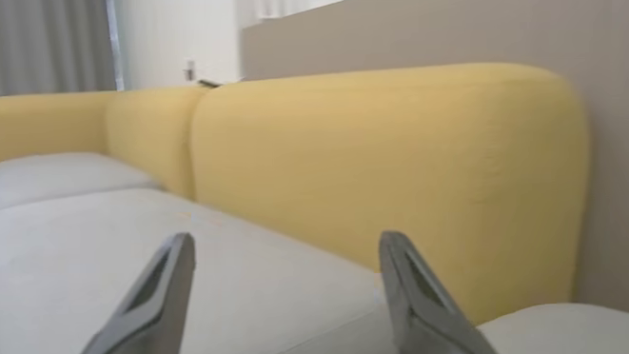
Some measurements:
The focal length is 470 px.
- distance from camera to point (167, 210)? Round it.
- Approximately 112 cm
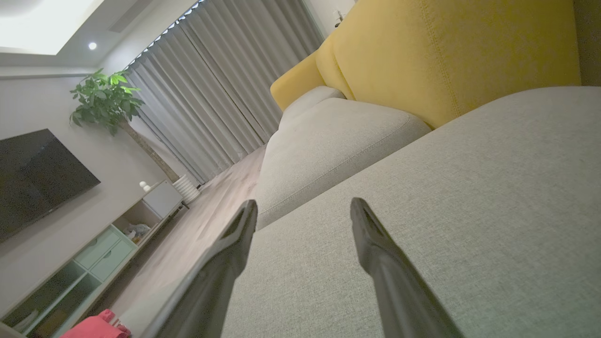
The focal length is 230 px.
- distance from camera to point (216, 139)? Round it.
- Approximately 374 cm
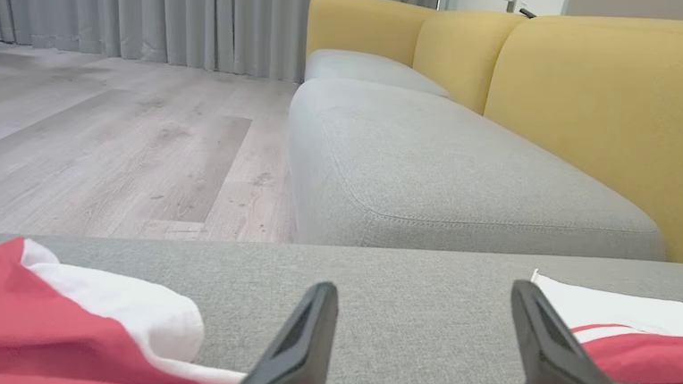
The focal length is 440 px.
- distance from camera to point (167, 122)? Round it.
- Approximately 205 cm
